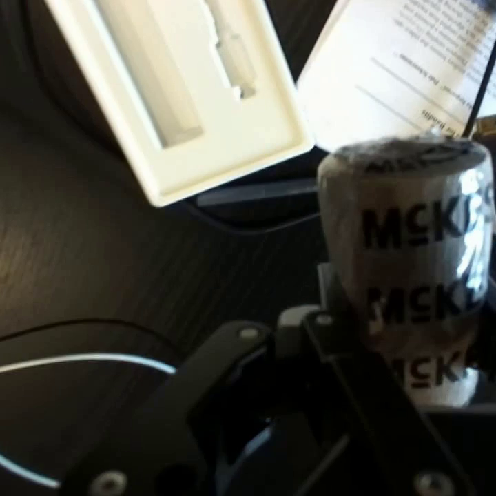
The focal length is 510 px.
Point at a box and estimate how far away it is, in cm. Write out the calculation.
Position in the image: (250, 135)
Edges: (98, 105), (277, 38)
Span in pixels = sqrt((277 - 98)^2 + (105 - 38)^2) = 191 px
Actual span: about 9.2 cm
Depth = focal length * actual span / span in pixels = 510 * 9.2 / 191 = 24.6 cm
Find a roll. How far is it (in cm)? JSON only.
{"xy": [412, 266], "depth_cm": 12.5}
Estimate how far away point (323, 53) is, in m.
0.260
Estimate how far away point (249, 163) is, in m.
0.260
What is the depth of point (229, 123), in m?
0.254
